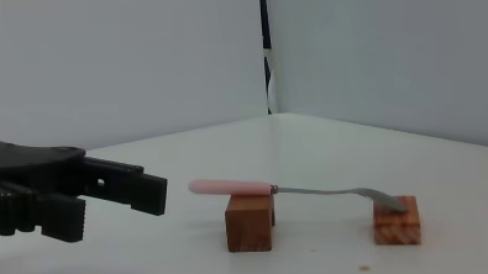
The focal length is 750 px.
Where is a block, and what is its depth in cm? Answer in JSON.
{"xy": [394, 228], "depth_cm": 48.7}
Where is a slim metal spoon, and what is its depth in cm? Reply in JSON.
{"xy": [205, 188], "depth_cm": 53.9}
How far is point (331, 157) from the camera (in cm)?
73.6
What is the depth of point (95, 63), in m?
0.888
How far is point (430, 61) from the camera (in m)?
0.767
